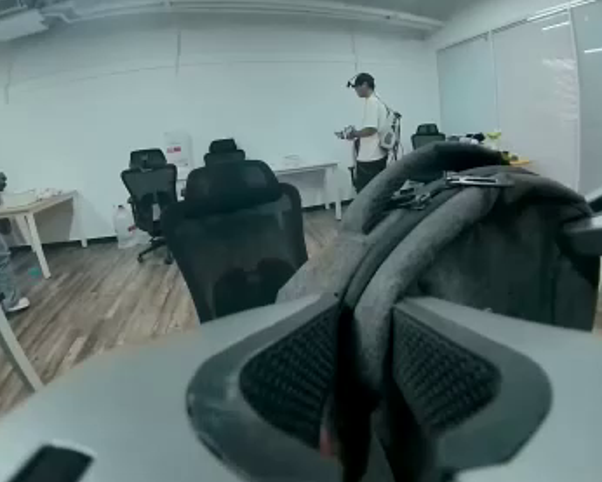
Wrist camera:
- I'd like the distance from the camera to the chair at column 234, row 237. Answer in a sentence.
- Measured from the camera, the chair at column 234, row 237 is 0.98 metres away.
- Can you tell me which is farther away, pixel column 435, row 119 or pixel column 221, row 61? Answer in a sentence.
- Depth comparison of pixel column 435, row 119 and pixel column 221, row 61: the farther is pixel column 435, row 119.
- From the camera's point of view, which is nearer: pixel column 594, row 153 or pixel column 573, row 183? Answer in a sentence.
- Of pixel column 573, row 183 and pixel column 594, row 153, the one nearer the lens is pixel column 594, row 153.
- Distance of pixel column 286, row 61 from the lens? Answer in a sentence.
- From where the picture was taken, pixel column 286, row 61 is about 2.99 metres away.
- distance camera pixel column 437, row 54
Answer in a sentence.
- The distance between the lens and pixel column 437, row 54 is 3.02 metres.
- How far off is pixel column 489, row 140 from whoever took this picture? Answer in a sentence.
- Pixel column 489, row 140 sits 2.27 metres from the camera.
